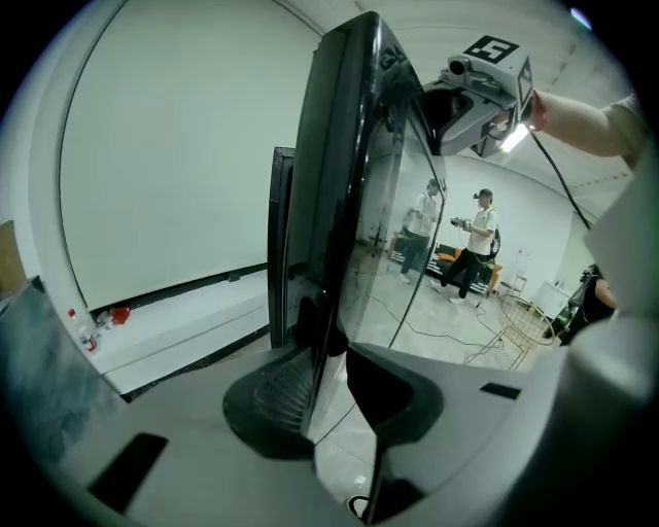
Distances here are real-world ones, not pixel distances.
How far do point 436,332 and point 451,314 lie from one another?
60.4cm

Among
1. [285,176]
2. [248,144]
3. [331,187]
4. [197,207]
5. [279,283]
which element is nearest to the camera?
[331,187]

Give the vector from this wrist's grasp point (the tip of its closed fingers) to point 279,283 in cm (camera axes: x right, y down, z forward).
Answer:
(-12.8, -0.8, 26.2)

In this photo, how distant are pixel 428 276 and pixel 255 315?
10.417ft

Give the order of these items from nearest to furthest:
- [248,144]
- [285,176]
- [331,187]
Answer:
[331,187] < [285,176] < [248,144]

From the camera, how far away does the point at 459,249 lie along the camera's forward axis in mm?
2770

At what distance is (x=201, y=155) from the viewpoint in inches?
21.91

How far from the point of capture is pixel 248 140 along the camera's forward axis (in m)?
0.708

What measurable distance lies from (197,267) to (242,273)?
35.6 cm

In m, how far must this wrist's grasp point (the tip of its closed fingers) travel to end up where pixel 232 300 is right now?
0.965

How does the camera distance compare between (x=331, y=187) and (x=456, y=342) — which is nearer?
(x=331, y=187)

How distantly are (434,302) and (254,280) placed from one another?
2259mm

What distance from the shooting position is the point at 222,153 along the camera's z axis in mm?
636

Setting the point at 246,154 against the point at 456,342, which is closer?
the point at 246,154

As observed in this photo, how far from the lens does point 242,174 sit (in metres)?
0.773

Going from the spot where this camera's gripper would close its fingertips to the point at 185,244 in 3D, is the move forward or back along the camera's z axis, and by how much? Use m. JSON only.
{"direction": "forward", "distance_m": 0.547}

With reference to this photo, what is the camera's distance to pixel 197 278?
0.759 metres

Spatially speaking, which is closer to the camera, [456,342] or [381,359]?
[381,359]

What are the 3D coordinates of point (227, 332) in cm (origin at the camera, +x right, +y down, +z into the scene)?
(-62.6, 42.1, 82.1)

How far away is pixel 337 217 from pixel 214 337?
1.057m

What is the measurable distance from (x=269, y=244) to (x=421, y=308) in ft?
6.663

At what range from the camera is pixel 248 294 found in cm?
92.9

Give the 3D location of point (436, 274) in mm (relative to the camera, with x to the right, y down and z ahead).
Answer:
(2171, 187, 2787)

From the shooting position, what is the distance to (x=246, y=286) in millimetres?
998

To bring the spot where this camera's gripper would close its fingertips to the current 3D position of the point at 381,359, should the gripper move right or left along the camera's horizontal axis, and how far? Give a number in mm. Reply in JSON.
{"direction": "right", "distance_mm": 22}

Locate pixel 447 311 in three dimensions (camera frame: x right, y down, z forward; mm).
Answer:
(1596, 624, 1755)

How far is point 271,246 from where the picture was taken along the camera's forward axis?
0.343 metres
